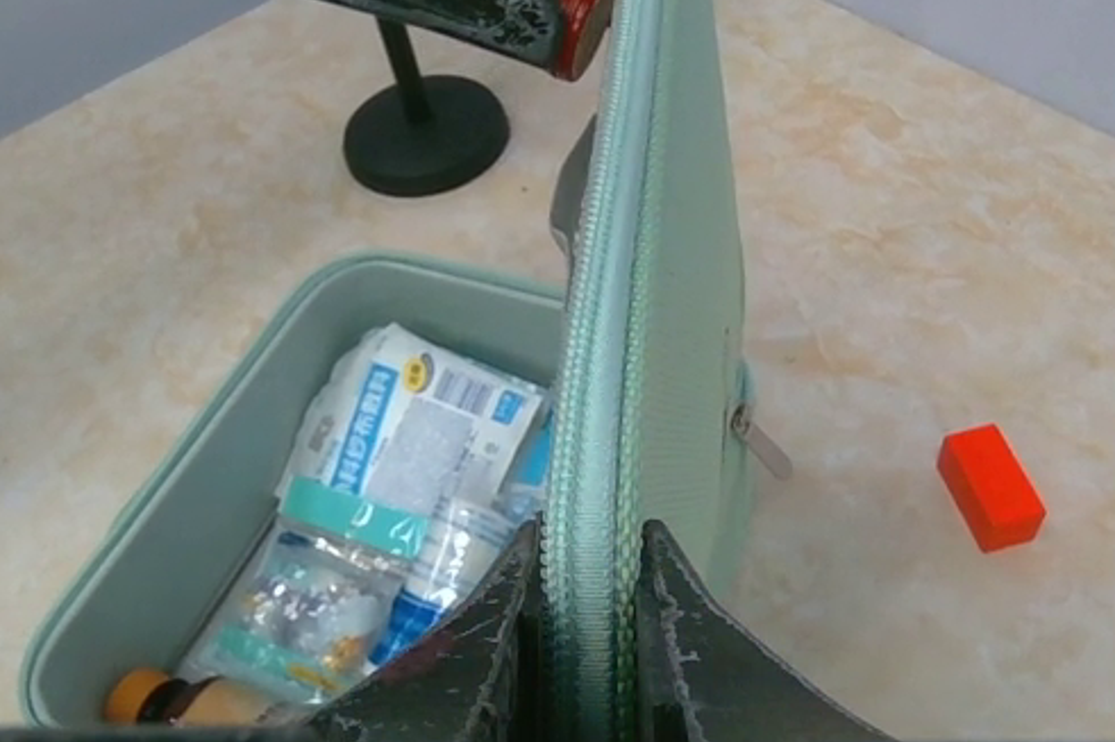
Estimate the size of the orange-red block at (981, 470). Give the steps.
Physical size ≈ 5.6 cm
Edges: (961, 431), (1020, 543)
Apparent size = sqrt((1020 - 961)^2 + (543 - 431)^2) = 127 px
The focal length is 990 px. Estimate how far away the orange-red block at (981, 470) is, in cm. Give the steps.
Depth = focal length * physical size / apparent size = 990 * 5.6 / 127 = 43.7 cm
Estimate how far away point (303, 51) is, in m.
0.735
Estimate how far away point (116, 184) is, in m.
0.662
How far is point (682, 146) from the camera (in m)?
0.171
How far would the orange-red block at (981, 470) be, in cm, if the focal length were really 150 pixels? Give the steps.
Depth = focal length * physical size / apparent size = 150 * 5.6 / 127 = 6.6 cm
